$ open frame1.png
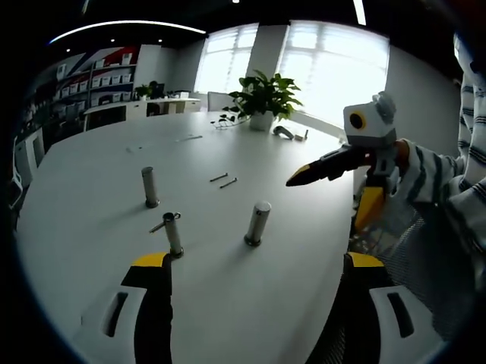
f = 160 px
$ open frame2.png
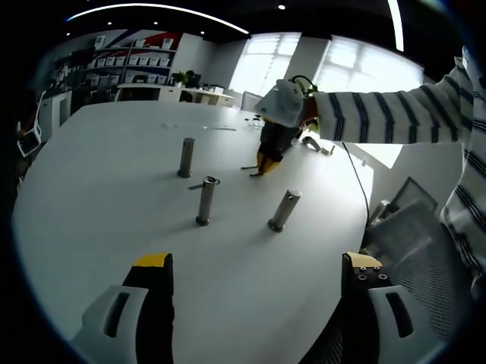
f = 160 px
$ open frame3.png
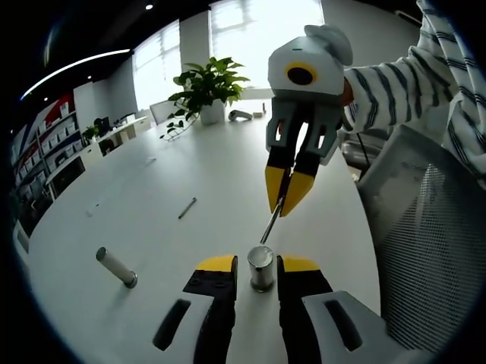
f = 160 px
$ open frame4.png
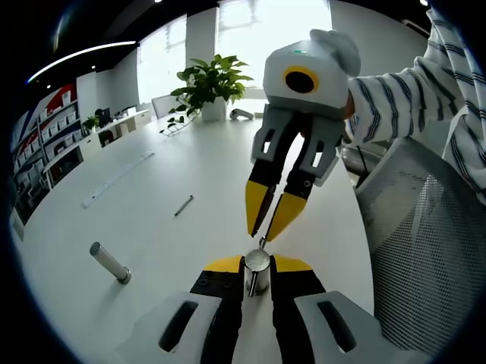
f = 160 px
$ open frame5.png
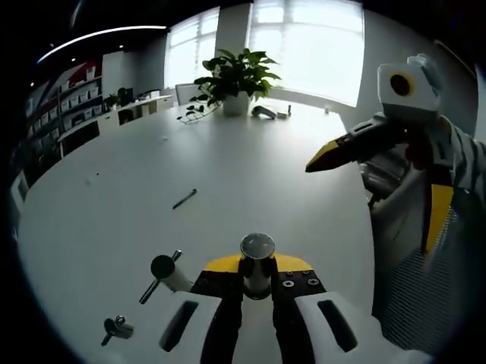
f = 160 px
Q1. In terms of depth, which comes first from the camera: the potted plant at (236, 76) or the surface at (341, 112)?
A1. the potted plant at (236, 76)

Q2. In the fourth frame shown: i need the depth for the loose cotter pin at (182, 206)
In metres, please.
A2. 0.25 meters

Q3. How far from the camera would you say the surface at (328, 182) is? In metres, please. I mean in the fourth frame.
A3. 0.31 meters

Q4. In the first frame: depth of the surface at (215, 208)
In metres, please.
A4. 0.26 meters

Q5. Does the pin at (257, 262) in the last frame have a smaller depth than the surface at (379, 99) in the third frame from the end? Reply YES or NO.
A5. YES

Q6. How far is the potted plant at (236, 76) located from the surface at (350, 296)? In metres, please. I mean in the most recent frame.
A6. 0.82 meters

